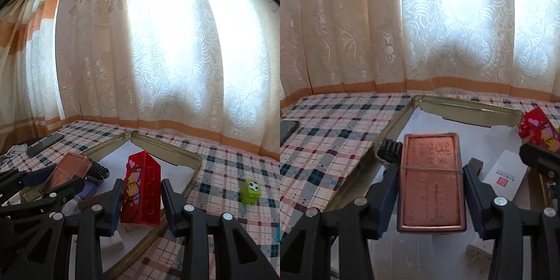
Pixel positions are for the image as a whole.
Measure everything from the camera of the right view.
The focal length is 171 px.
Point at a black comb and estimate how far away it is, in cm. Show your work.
Location: (389, 151)
Endpoints: (388, 162), (391, 139)
Size in the image = sqrt((391 - 388)^2 + (162 - 139)^2) = 23 px
Physical size: about 2.6 cm
Distance = focal length * physical size / size in the image = 171 * 2.6 / 23 = 19.3 cm
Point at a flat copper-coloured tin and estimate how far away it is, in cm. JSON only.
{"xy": [431, 181], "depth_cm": 10.5}
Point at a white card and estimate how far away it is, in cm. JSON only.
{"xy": [505, 175], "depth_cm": 17.5}
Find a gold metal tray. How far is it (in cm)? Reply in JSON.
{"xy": [463, 109], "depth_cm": 30.1}
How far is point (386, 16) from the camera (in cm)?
31.6
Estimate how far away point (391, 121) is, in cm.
23.1
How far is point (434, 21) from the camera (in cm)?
34.5
